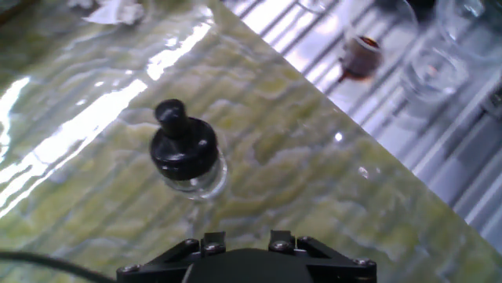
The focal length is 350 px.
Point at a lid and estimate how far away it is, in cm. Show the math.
Pixel: (183, 146)
Edge pixels: (183, 104), (183, 179)
Size in pixels = 179 - 104 = 75 px
Actual size ≈ 7.0 cm
Depth = focal length · actual size / size in pixels = 350 · 7.0 / 75 = 32.7 cm
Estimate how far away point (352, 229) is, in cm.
41.7
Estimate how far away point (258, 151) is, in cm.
44.2
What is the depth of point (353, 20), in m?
0.488
